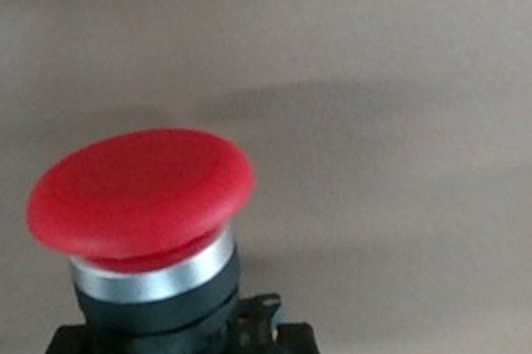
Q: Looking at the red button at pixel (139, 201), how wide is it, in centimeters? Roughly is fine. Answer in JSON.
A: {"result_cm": 4}
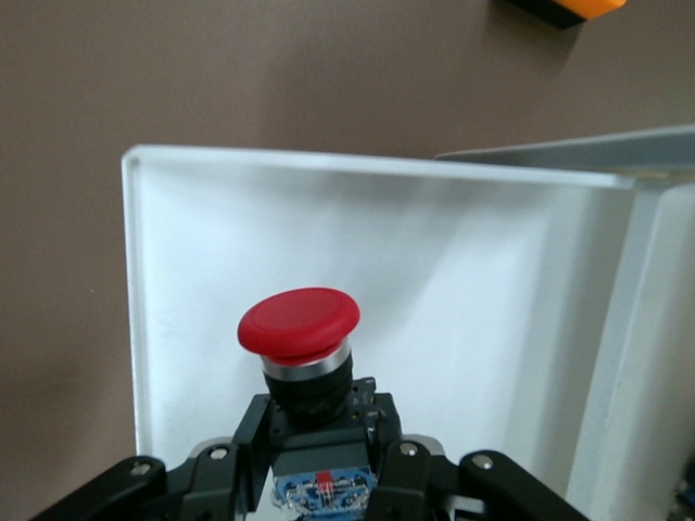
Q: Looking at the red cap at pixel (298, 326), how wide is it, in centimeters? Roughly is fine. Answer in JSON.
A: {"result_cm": 4}
